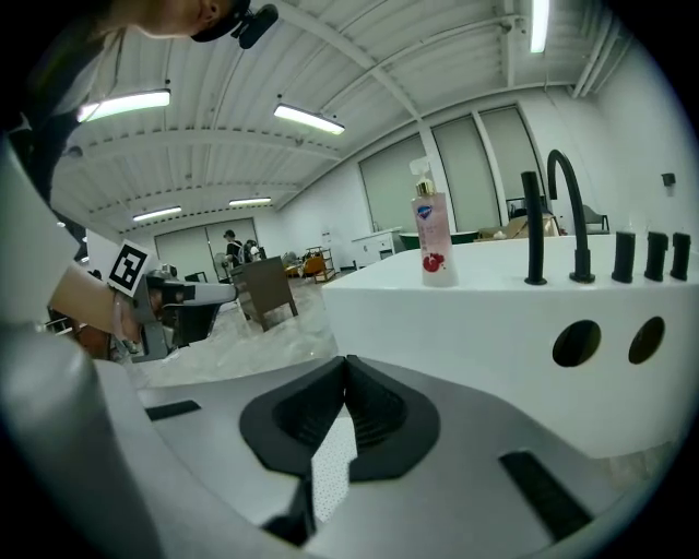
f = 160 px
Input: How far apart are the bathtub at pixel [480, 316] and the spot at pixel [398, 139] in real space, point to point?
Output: The vector from the bathtub at pixel [480, 316] to the spot at pixel [398, 139] has a length of 395.7 cm.
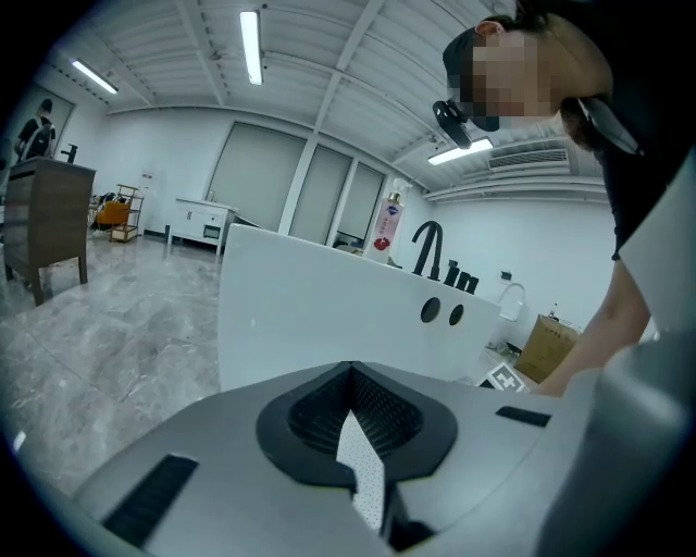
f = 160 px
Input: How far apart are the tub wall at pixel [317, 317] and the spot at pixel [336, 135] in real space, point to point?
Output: The vector from the tub wall at pixel [317, 317] to the spot at pixel [336, 135] has a length of 377.1 cm.
